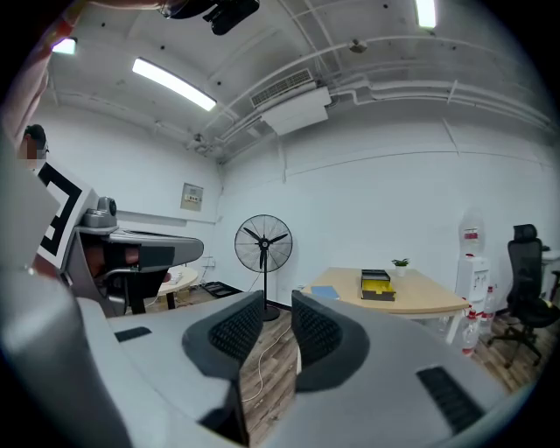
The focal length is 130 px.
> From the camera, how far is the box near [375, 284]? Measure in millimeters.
749
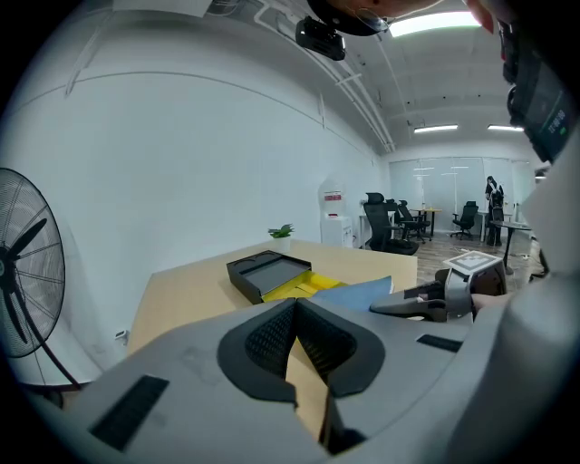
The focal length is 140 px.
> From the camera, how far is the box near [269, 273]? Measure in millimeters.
426
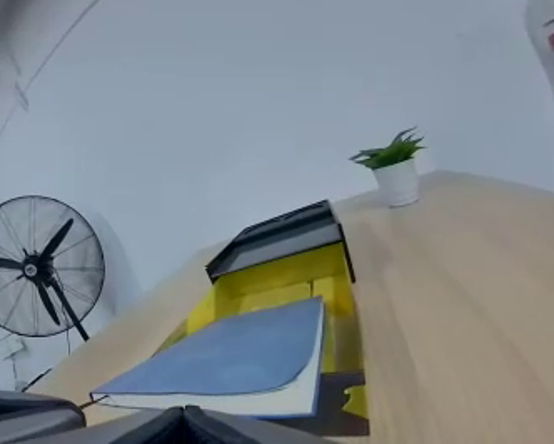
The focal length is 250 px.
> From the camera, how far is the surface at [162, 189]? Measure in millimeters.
1049
